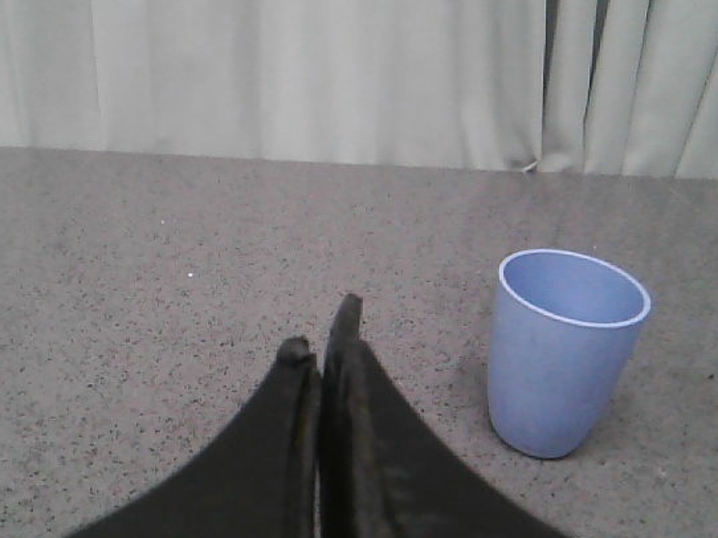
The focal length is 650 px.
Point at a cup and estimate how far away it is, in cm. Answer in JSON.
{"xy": [545, 379], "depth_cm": 34.5}
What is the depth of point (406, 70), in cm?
75.4
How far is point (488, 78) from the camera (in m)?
0.765
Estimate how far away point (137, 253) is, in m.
0.568
